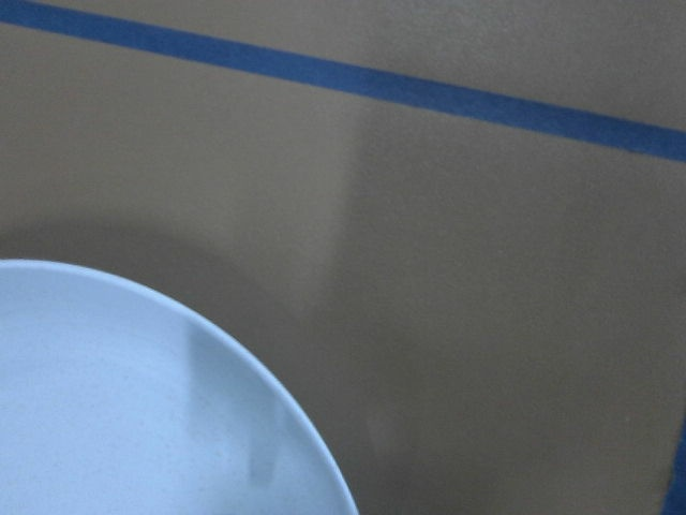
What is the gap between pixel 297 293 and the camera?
177 mm

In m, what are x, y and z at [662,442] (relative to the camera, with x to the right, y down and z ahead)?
(0.107, 0.063, 0.166)

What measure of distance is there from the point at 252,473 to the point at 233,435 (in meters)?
0.015

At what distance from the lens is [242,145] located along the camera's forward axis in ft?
0.587

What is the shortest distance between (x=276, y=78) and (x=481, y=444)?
5.81 inches

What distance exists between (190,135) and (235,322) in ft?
0.229

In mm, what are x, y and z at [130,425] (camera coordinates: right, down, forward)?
(-77, 61, 179)

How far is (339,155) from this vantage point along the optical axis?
17.6cm

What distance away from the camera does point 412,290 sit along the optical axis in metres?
0.173

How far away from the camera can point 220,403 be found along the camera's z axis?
0.171 m

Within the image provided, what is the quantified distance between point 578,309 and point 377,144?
0.089 metres

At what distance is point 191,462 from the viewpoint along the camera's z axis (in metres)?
0.177

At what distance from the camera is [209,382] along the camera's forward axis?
6.66 inches

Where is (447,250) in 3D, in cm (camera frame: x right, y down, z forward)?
(3.6, -0.2, 17.2)

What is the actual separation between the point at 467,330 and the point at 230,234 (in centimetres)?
9.1

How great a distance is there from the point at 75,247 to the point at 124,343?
0.144ft

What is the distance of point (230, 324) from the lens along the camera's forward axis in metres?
0.179

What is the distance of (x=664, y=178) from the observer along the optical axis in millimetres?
166
